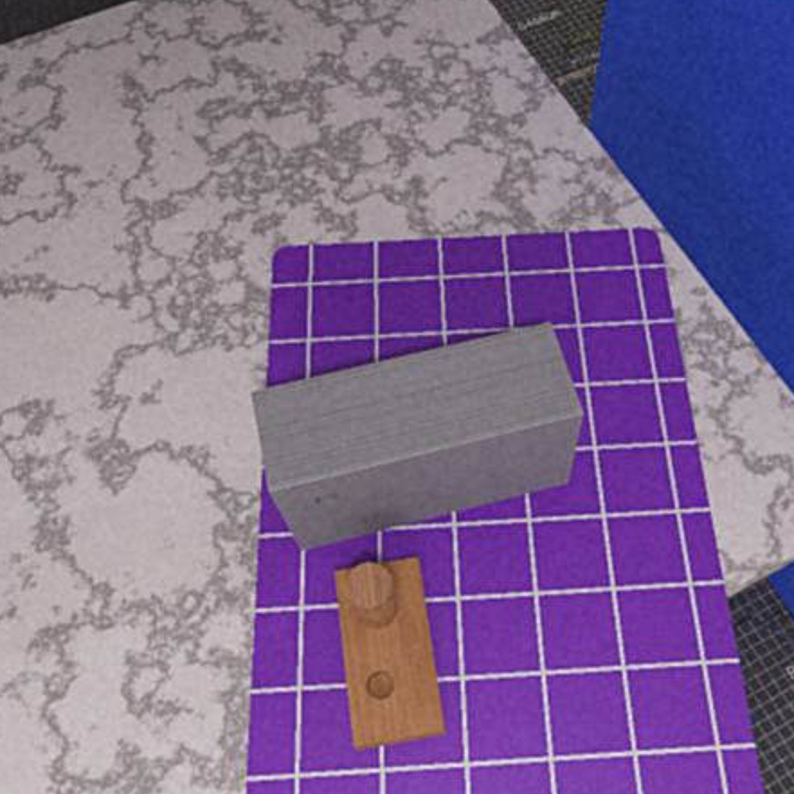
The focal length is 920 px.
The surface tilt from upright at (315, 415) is 90 degrees.
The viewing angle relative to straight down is 28 degrees.
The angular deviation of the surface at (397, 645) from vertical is 90 degrees.
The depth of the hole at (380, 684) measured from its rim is 0.9 cm.
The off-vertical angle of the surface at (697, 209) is 0 degrees.
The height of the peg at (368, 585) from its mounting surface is 4.7 cm.
